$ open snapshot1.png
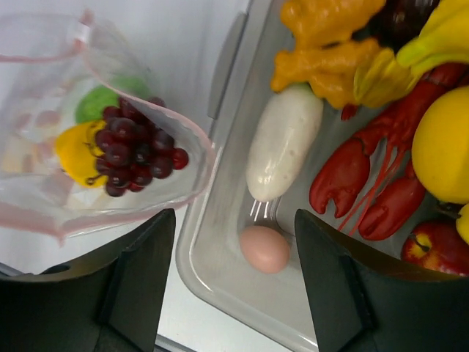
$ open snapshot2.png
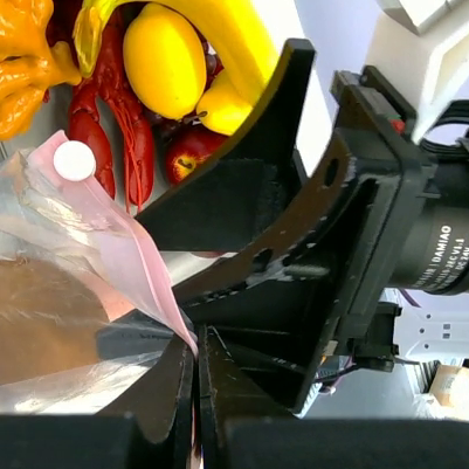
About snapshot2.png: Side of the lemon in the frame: left.
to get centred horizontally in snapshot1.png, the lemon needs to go left.
